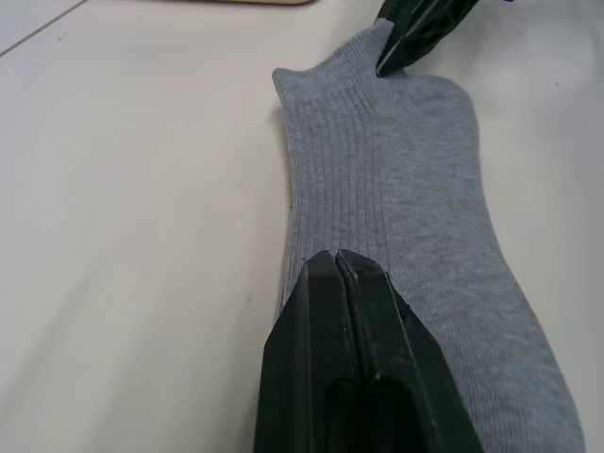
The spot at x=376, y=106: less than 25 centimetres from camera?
yes
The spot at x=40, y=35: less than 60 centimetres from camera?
yes
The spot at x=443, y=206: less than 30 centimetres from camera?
yes
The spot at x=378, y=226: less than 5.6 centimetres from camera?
no
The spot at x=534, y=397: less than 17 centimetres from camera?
yes
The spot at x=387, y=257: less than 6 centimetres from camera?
no
